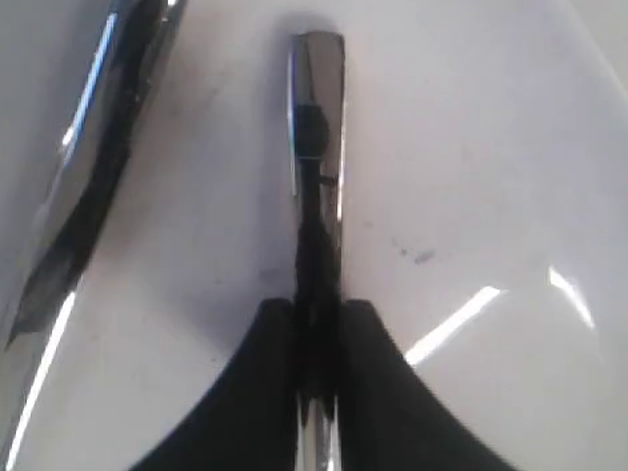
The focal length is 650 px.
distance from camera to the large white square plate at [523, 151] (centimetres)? 11.2 centimetres
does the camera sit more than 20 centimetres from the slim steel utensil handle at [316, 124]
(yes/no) no
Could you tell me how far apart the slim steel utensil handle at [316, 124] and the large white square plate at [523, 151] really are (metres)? 0.037 metres
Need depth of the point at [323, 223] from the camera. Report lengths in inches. 4.3 inches
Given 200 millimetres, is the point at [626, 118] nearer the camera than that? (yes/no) yes
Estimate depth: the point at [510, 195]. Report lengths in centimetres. 11.4 centimetres
